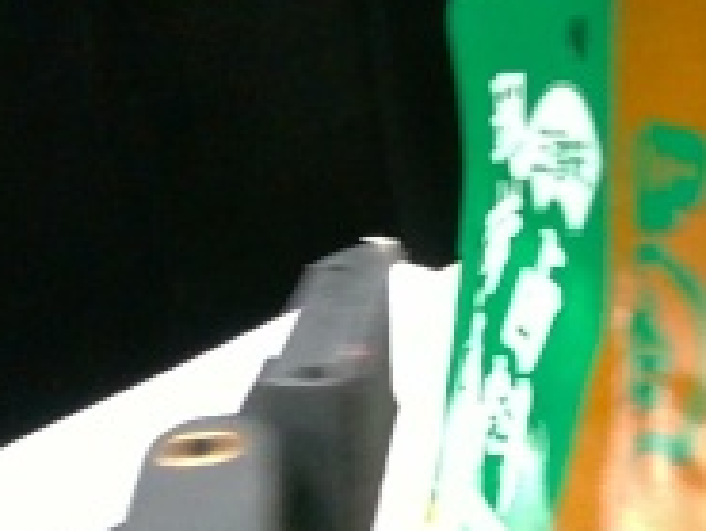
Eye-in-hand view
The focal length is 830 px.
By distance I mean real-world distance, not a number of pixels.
[INFO] straight-line distance the spot at (x=204, y=299) to the spot at (x=211, y=143): 22 centimetres.
[INFO] the spot at (x=246, y=246) observed depth: 124 centimetres.
[INFO] camera-to-spot at (x=211, y=143) distance: 119 centimetres.
[INFO] closest to lens, the spot at (x=364, y=127) or the spot at (x=410, y=307): The spot at (x=410, y=307).
[INFO] the spot at (x=204, y=299) range from camera: 123 centimetres.
[INFO] the spot at (x=249, y=276) distance from lens: 126 centimetres.
[INFO] the spot at (x=299, y=181) depth (from camera): 127 centimetres.
[INFO] measured distance the spot at (x=410, y=307) to the spot at (x=246, y=246): 73 centimetres.
